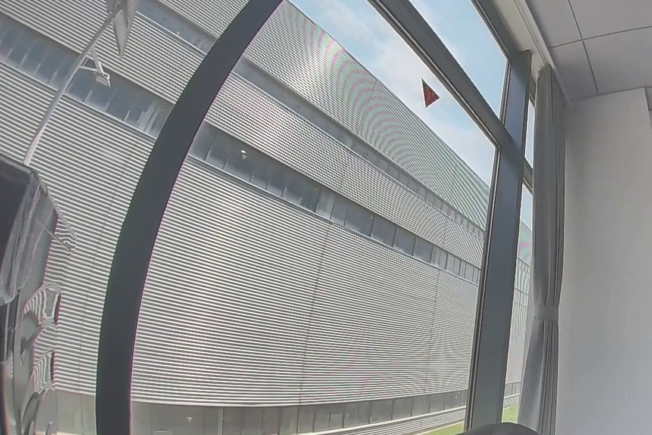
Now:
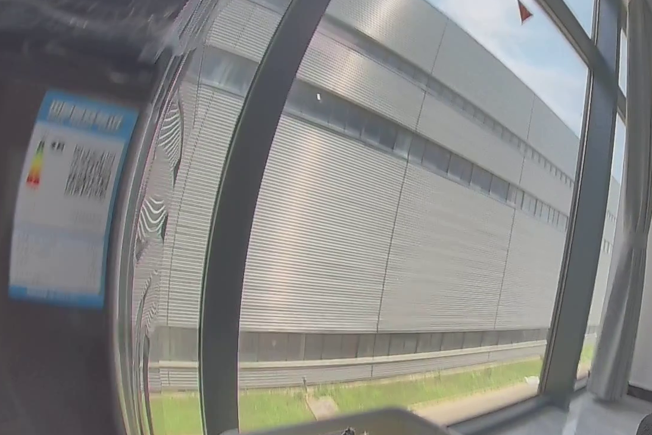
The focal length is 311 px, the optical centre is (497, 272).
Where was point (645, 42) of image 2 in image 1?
[553, 115]
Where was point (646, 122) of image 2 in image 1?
[553, 195]
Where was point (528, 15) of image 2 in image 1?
[434, 98]
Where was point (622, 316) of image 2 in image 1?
[539, 388]
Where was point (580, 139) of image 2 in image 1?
[487, 217]
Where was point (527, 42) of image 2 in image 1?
[431, 124]
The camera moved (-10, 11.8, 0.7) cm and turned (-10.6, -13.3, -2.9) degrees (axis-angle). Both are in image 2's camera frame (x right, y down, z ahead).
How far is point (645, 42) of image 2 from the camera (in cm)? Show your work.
In image 1: (553, 115)
Lens distortion: too large to triangulate
Depth by eye: about 164.6 cm
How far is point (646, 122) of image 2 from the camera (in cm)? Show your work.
In image 1: (553, 195)
Lens distortion: too large to triangulate
Depth by eye: about 164.6 cm
